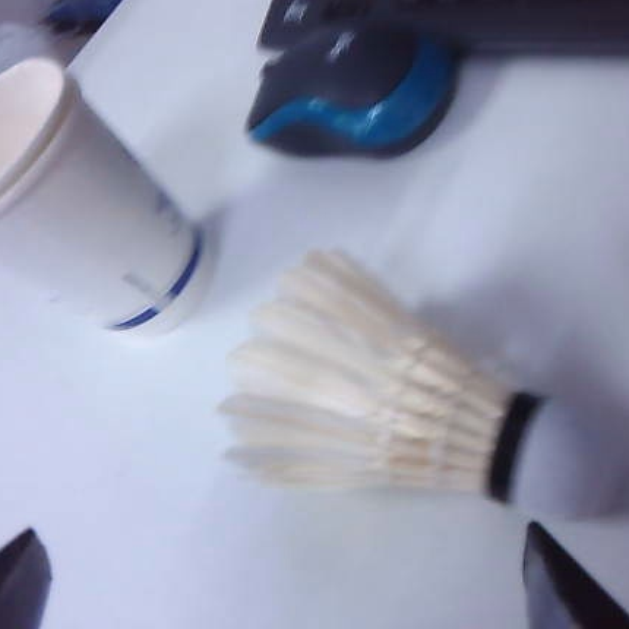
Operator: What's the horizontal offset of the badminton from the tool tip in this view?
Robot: Estimate: 1.6 cm to the right.
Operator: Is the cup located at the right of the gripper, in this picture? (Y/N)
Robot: N.
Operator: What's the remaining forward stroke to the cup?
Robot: Around 12.0 cm forward.
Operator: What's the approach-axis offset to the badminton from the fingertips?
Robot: Still 5.4 cm.
